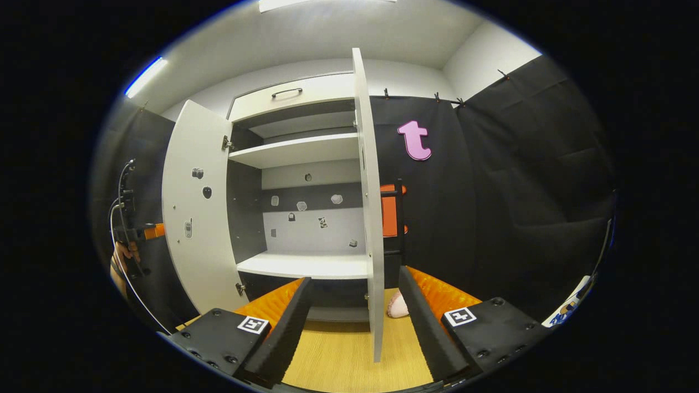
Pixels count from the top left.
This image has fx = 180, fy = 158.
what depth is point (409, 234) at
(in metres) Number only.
0.437
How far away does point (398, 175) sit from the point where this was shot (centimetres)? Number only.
44.8
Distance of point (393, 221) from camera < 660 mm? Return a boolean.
True
